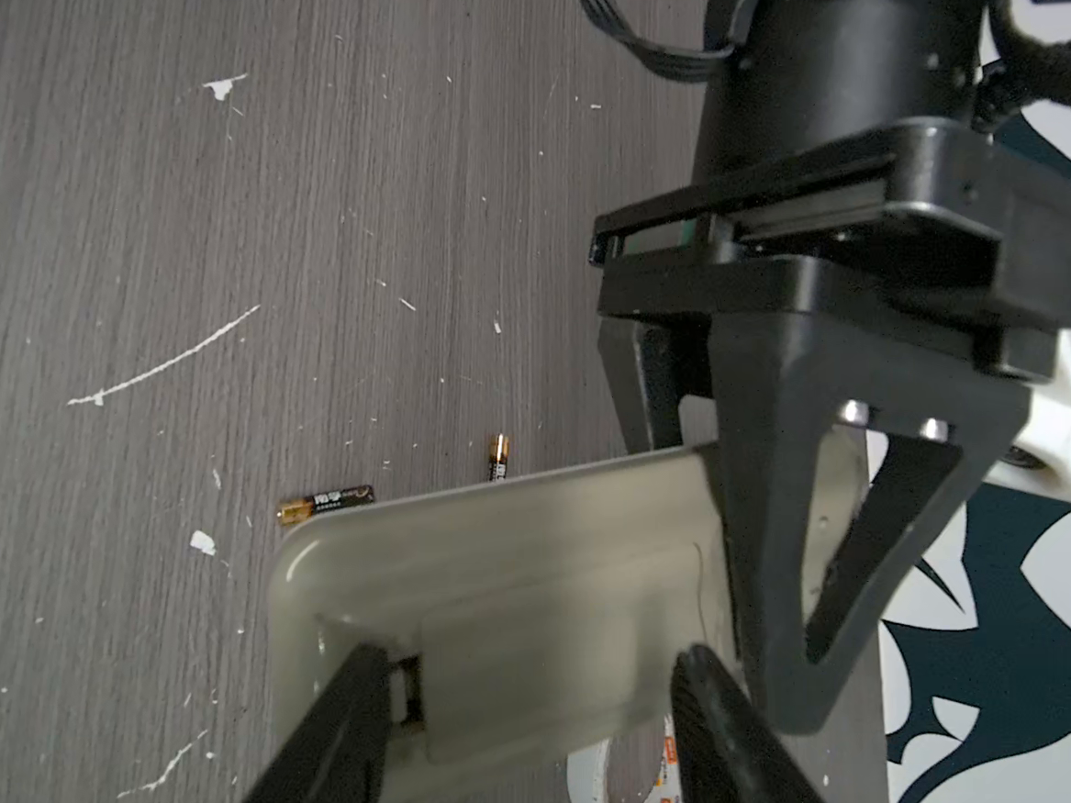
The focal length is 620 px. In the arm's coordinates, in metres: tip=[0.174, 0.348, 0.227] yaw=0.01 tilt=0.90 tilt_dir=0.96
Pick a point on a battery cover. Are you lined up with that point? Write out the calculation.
Battery cover: pixel (532, 604)
Going straight down, the gripper lands at: (492, 662)
Gap right in the image ≈ 0.007 m
Gap up in the image ≈ 0.008 m
Image right, in the arm's axes = (cos(yaw), sin(yaw)) = (cos(0.01), sin(0.01)) = (1.000, 0.010)
Image up, in the arm's axes = (-sin(yaw), cos(yaw)) = (-0.010, 1.000)
Move = gap right × image right + gap up × image up = 0.007 × (1.000, 0.010) + 0.008 × (-0.010, 1.000) = (0.007, 0.008) m
Target = tip + move = (0.174, 0.348) + (0.007, 0.008) = (0.181, 0.356) m
Length of the move = √(0.007² + 0.008²) = 0.011 m
Lined up (within 0.02 m)? 0.011 < 0.02, so yes
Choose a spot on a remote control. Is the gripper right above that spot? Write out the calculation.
Remote control: pixel (505, 558)
Going straight down, the gripper lands at: (492, 662)
Gap right in the image ≈ 0.002 m
Gap up in the image ≈ 0.015 m
Image right, in the arm's axes = (cos(yaw), sin(yaw)) = (cos(0.01), sin(0.01)) = (1.000, 0.010)
Image up, in the arm's axes = (-sin(yaw), cos(yaw)) = (-0.010, 1.000)
Move = gap right × image right + gap up × image up = 0.002 × (1.000, 0.010) + 0.015 × (-0.010, 1.000) = (0.002, 0.015) m
Target = tip + move = (0.174, 0.348) + (0.002, 0.015) = (0.176, 0.363) m
Length of the move = √(0.002² + 0.015²) = 0.015 m
Lined up (within 0.02 m)? 0.015 < 0.02, so yes
